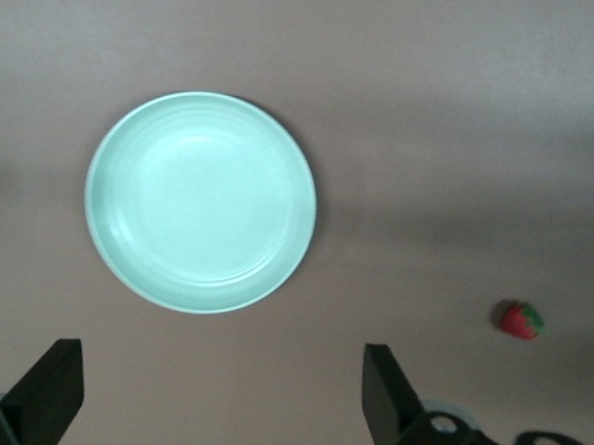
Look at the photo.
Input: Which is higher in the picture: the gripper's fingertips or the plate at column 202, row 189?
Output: the plate at column 202, row 189
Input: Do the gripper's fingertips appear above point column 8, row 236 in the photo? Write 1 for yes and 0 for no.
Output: 0
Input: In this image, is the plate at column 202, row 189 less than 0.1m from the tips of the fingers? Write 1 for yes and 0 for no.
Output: 0
